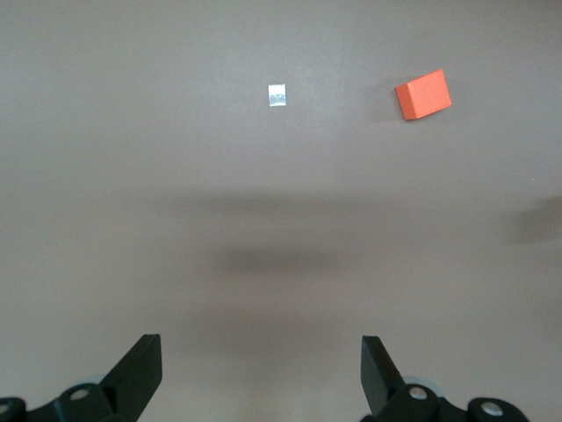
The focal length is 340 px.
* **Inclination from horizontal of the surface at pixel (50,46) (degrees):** 0
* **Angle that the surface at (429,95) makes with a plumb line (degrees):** 89
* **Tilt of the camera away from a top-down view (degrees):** 12
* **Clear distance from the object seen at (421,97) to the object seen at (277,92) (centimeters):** 15.5
